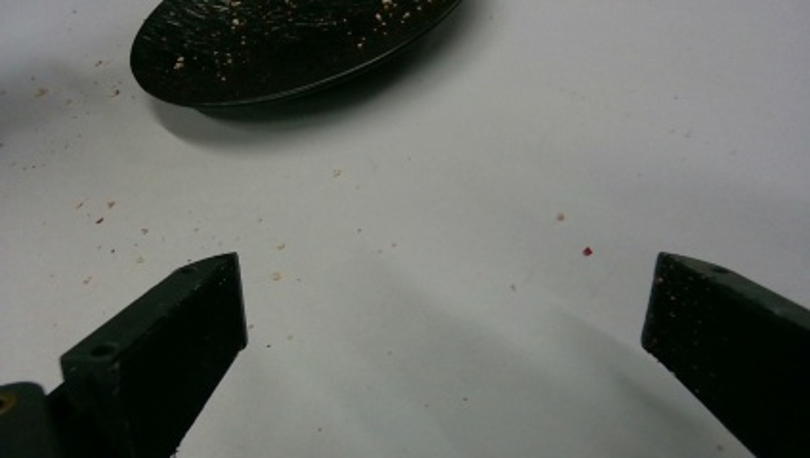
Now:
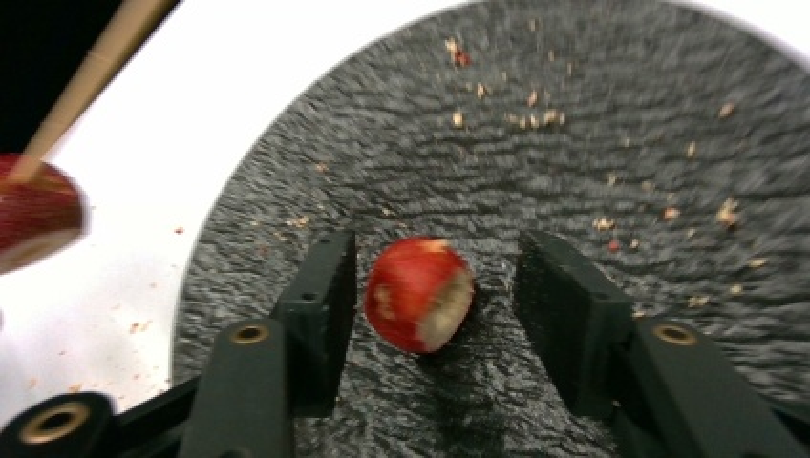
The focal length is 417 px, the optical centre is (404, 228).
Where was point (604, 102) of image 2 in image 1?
out of view
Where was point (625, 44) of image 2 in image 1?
out of view
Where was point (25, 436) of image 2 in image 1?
on the gripper
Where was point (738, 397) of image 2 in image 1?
on the gripper
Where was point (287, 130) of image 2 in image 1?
out of view
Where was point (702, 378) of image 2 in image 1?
on the gripper
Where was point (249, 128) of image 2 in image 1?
out of view
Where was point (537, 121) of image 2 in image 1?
out of view
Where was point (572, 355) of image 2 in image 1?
on the gripper
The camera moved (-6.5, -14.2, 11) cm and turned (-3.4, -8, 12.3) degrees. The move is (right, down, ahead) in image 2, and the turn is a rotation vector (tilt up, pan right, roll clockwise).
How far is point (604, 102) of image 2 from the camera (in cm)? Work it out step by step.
Same point in image 1: out of view, so can't triangulate
Depth ≈ 13.1 cm
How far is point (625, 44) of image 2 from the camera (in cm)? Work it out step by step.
Same point in image 1: out of view, so can't triangulate
Depth ≈ 13.2 cm
